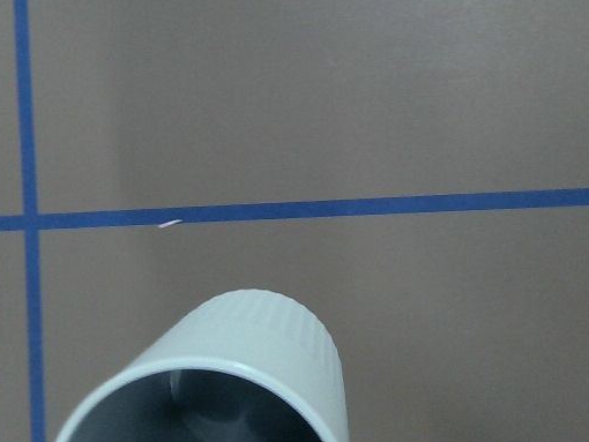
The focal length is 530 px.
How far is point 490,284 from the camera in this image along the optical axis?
312 millimetres

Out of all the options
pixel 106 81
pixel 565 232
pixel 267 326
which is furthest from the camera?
pixel 106 81

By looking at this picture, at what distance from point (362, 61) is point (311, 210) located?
95mm

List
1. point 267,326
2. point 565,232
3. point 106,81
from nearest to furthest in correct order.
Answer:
1. point 267,326
2. point 565,232
3. point 106,81

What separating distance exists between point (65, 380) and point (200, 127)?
0.595ft

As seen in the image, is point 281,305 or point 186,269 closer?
point 281,305

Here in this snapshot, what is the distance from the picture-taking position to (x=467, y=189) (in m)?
0.312

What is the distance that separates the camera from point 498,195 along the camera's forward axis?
0.310 metres

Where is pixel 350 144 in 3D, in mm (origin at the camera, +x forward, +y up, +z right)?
(320, 46, 34)

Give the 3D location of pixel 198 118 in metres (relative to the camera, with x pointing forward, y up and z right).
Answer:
(0.332, 0.064, -0.060)

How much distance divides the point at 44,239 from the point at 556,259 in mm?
313

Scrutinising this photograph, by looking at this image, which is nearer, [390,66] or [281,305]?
[281,305]

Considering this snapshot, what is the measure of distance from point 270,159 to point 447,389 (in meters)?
0.172

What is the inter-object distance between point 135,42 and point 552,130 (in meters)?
0.260

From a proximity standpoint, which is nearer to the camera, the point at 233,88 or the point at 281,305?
the point at 281,305

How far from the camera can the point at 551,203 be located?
12.06 inches

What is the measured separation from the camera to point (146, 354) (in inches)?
5.27

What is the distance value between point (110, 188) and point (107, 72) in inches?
2.93

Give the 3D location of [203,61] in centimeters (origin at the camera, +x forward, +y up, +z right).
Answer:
(33.0, 10.0, -5.7)

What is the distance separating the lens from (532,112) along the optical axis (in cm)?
30.7

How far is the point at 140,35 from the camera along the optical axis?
1.099 ft

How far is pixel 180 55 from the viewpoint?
1.090 ft

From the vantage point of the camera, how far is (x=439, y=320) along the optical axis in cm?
31.6
